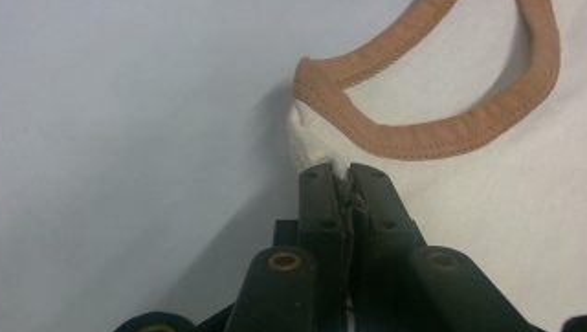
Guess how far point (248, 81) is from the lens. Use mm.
136 mm
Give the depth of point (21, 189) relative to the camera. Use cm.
11.9 cm
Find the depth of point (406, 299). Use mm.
72 mm
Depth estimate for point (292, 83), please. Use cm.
13.6 cm
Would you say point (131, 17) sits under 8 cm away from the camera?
no
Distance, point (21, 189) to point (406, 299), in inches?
4.5 in
